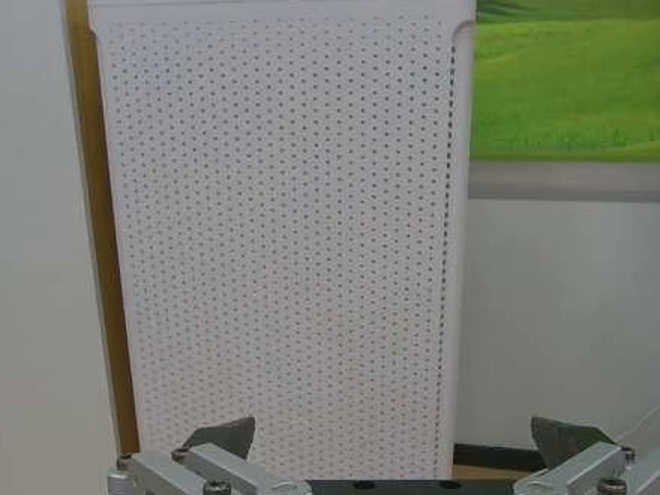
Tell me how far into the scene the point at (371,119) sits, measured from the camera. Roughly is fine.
About 0.83 m.
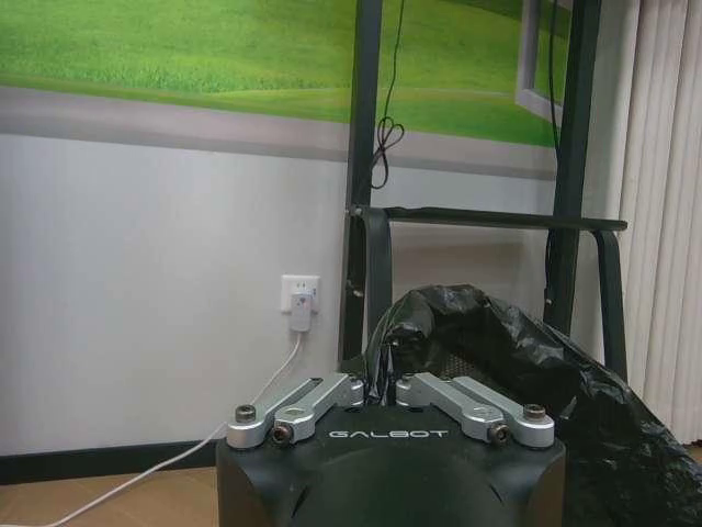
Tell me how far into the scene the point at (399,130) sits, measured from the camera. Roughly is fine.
About 0.99 m.
